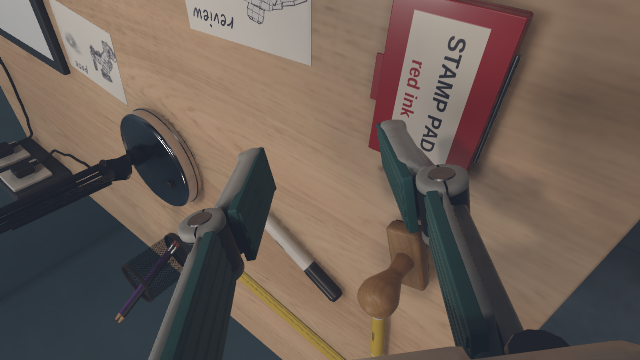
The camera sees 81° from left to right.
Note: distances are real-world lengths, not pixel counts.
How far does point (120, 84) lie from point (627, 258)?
1193 millimetres

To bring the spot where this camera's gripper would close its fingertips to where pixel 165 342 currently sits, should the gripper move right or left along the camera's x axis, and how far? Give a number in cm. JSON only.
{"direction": "left", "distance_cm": 3.8}

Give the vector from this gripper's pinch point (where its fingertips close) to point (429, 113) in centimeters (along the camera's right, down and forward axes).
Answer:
(6.7, -3.9, 6.4)

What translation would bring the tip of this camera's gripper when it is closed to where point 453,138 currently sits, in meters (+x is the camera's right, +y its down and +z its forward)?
(0.081, -0.023, 0.063)

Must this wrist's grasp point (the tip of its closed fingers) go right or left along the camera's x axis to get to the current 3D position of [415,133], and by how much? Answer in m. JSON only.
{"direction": "right", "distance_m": 0.062}

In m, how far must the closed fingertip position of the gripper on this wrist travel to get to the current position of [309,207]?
0.223

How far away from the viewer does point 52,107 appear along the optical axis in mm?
766

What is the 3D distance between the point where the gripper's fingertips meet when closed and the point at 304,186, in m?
0.208

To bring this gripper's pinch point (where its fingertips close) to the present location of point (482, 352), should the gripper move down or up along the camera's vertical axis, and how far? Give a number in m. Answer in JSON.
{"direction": "down", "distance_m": 0.037}

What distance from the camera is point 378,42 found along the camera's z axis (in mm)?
251

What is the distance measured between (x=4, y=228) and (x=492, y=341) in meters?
0.509

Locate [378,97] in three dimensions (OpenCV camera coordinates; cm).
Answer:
(3.9, -5.6, 25.4)

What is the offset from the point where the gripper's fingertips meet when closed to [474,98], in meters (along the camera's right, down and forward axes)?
(0.086, -0.043, 0.042)

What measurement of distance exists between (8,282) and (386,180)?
8.876 feet

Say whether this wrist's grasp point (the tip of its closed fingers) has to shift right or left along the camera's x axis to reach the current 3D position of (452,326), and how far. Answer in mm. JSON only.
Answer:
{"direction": "right", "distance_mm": 32}

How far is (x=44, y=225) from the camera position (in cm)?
220.3

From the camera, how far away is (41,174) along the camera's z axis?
2.946ft

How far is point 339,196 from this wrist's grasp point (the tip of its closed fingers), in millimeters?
184

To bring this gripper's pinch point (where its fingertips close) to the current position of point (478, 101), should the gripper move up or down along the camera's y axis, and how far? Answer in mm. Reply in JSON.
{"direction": "up", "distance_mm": 42}

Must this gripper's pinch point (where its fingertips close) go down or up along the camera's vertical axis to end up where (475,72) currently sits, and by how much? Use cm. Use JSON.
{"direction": "up", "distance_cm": 5.6}
